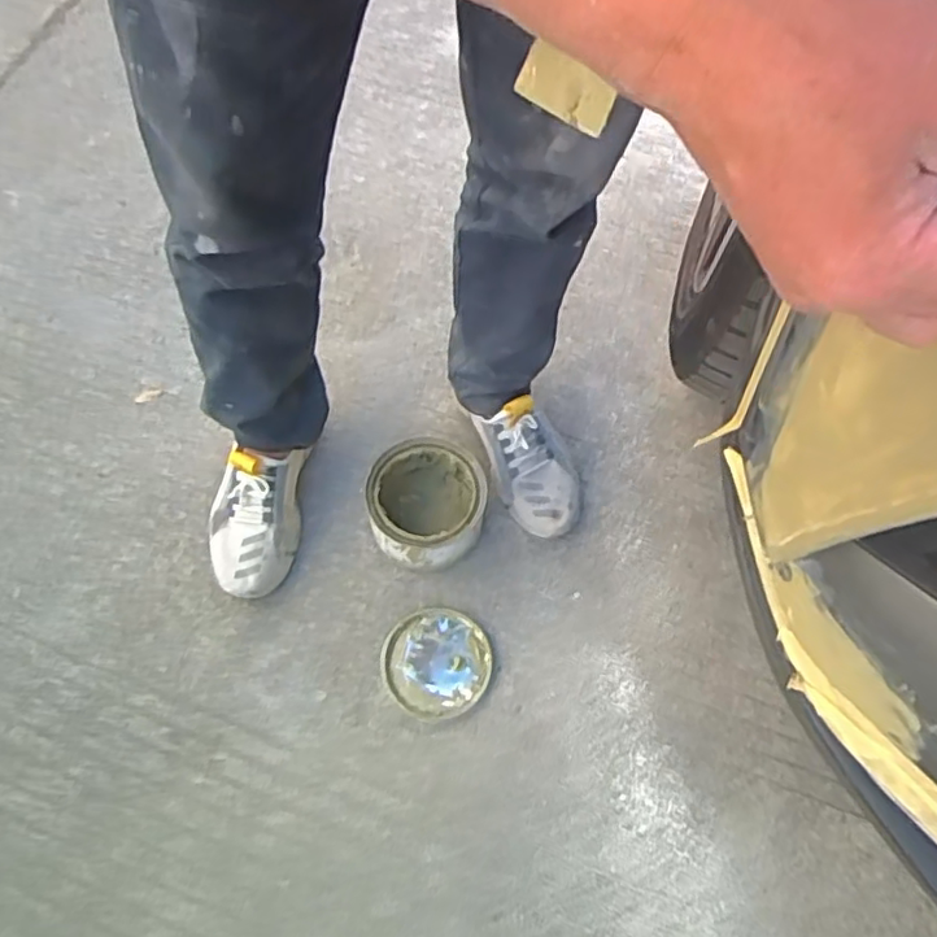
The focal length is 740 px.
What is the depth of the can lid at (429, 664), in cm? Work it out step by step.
Edge pixels: (379, 664), (494, 664)
Physical size ≈ 12.9 cm
Size in the image = 494 - 379 = 115 px
Distance = focal length × physical size / size in the image = 740 × 12.9 / 115 = 83.0 cm
